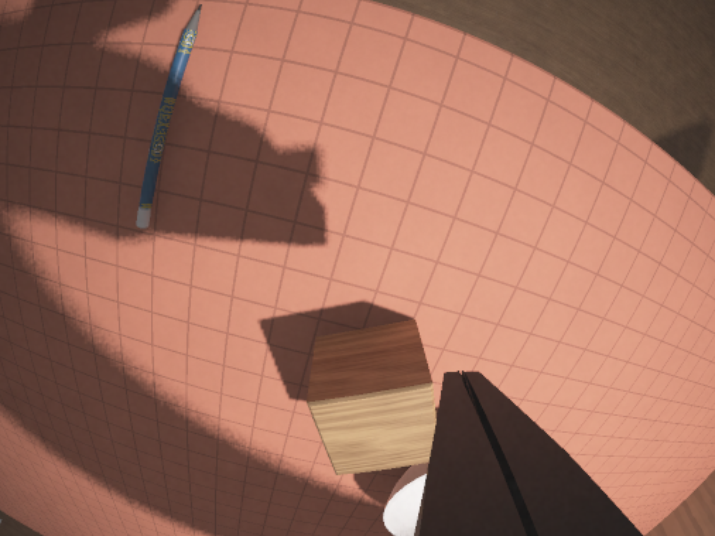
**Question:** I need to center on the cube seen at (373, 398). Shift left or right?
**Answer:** left

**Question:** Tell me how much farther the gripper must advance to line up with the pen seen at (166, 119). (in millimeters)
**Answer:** around 81 millimeters

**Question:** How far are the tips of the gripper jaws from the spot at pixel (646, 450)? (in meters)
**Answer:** around 0.344 meters

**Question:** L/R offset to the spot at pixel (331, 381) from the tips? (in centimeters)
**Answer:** left 4.4 centimeters

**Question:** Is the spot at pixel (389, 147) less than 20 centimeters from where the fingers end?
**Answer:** yep

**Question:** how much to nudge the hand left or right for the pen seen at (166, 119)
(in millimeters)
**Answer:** left 123 millimeters

